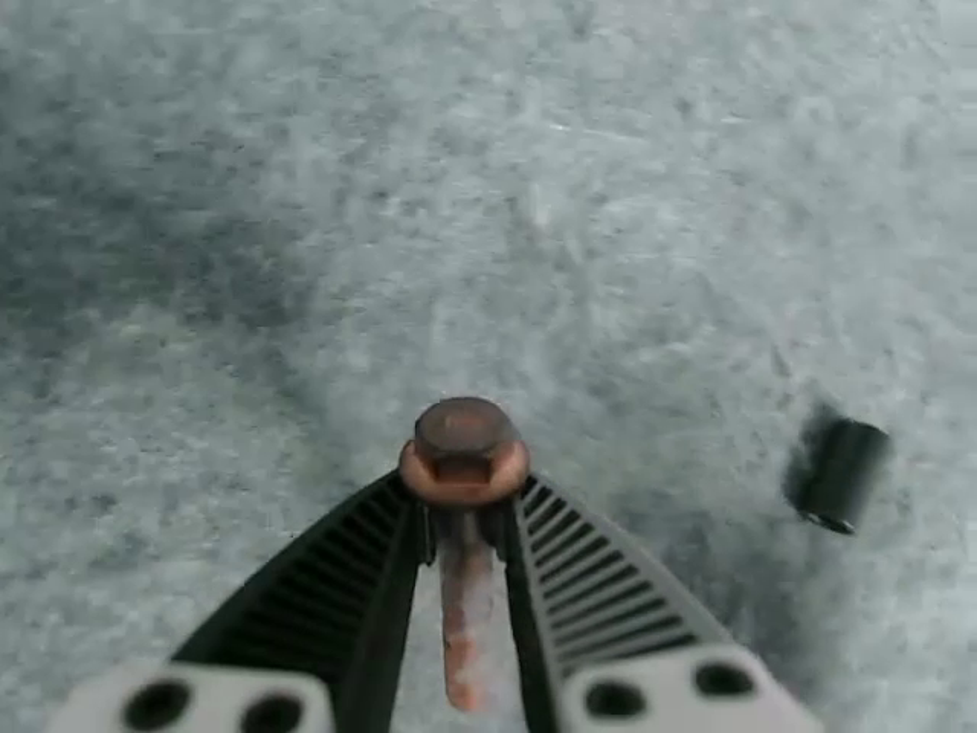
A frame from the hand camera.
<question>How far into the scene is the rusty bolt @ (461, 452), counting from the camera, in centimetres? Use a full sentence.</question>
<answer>The rusty bolt @ (461, 452) sits 11.2 cm from the camera.</answer>
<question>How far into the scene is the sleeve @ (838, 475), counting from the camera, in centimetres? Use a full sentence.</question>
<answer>The sleeve @ (838, 475) sits 21.9 cm from the camera.</answer>
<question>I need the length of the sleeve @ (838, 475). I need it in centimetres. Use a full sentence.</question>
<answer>The length of the sleeve @ (838, 475) is about 3.6 cm.</answer>
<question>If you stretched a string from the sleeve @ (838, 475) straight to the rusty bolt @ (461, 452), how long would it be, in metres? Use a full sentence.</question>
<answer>The rusty bolt @ (461, 452) lies at a distance from the sleeve @ (838, 475) of about 0.158 m.</answer>
